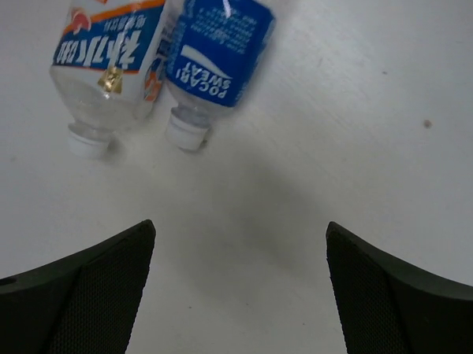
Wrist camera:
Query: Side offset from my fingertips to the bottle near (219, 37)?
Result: 1.5 centimetres to the left
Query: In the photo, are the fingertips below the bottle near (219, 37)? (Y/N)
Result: Y
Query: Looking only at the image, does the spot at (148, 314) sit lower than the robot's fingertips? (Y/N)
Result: Y
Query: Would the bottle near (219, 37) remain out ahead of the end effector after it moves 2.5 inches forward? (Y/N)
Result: Y
